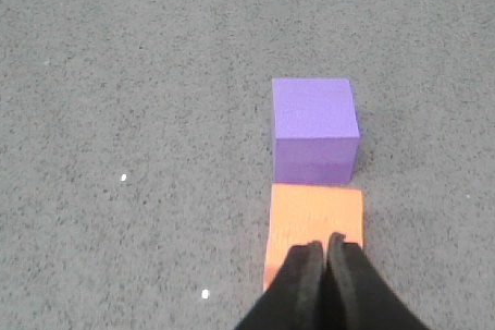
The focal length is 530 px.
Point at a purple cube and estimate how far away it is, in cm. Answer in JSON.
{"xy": [317, 130], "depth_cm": 37.9}
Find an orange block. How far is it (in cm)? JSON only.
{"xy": [307, 212], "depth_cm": 33.4}
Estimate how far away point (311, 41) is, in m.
0.525
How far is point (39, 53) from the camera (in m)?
0.480
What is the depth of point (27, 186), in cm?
39.7
